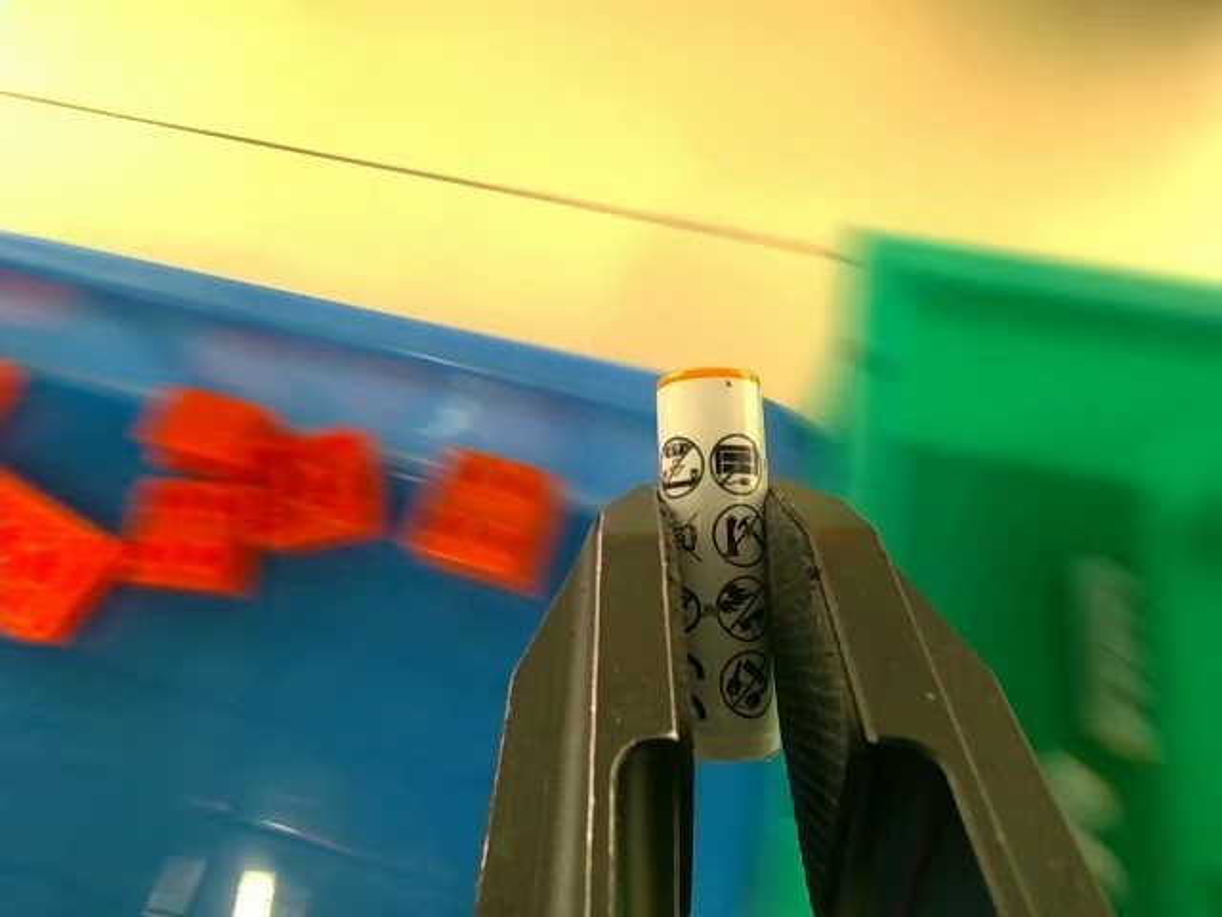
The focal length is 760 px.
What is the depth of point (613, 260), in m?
0.263
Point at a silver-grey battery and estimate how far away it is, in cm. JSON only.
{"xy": [713, 575], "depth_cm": 8.9}
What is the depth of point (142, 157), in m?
0.291
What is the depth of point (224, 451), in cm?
21.2
